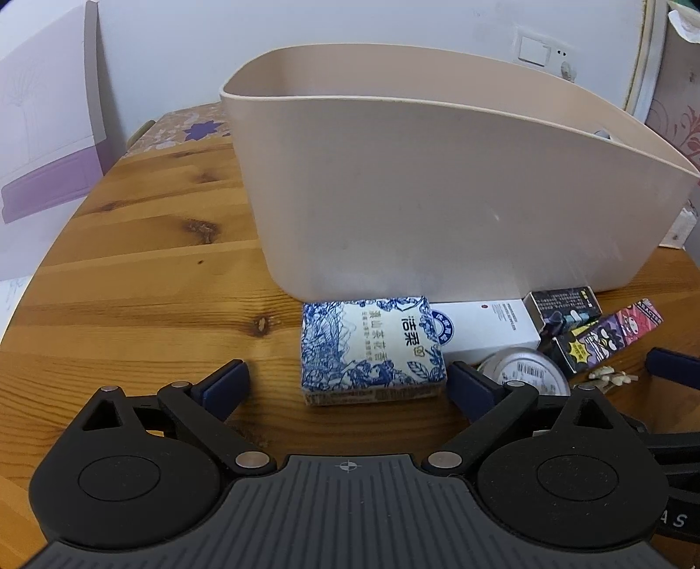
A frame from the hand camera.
What distance separates the blue-and-white tissue pack at column 371, row 350 from point column 201, row 354?
(A) 15 cm
(B) 6 cm
(C) 9 cm
C
Please report the distance between the lens and the wooden table at column 144, row 263.
(A) 14 cm
(B) 45 cm
(C) 31 cm
(D) 21 cm
D
Am I right that the beige tub at column 438, row 192 is closer to the camera than the blue-and-white tissue pack at column 371, row 350, or not?
(A) No
(B) Yes
B
I'd like the distance from the camera to point column 201, row 354.
(A) 16 cm
(B) 27 cm
(C) 10 cm
A
Is point column 552, row 271 or point column 331, row 110 the nearer one?
(A) point column 552, row 271
(B) point column 331, row 110
B
